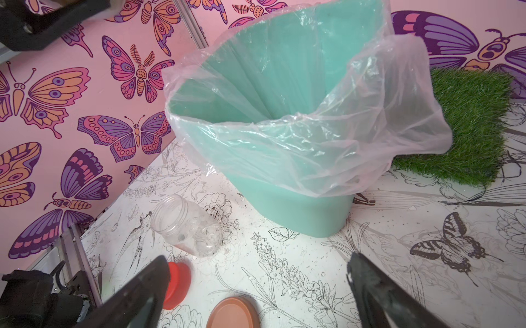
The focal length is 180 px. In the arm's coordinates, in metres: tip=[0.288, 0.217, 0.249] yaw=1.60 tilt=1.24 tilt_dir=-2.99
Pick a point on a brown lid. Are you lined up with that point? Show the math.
Brown lid: at (234, 313)
Going straight down, the gripper lands at: (318, 317)
Offset right in the image ≈ -0.123 m
Offset up in the image ≈ 0.006 m
Image right, in the arm's axes = (cos(yaw), sin(yaw)) = (cos(1.60), sin(1.60)) = (-0.029, 1.000)
Image up, in the arm's axes = (-sin(yaw), cos(yaw)) = (-1.000, -0.029)
Move = offset right · image right + offset up · image up = -0.123 · (-0.029, 1.000) + 0.006 · (-1.000, -0.029) = (-0.002, -0.123) m
New position = tip + move = (0.288, 0.217) + (-0.002, -0.123) = (0.286, 0.094) m
Distance to move = √((-0.002)² + (-0.123)²) = 0.123 m
Lined up (within 0.02 m)? 0.123 ≥ 0.02, so no
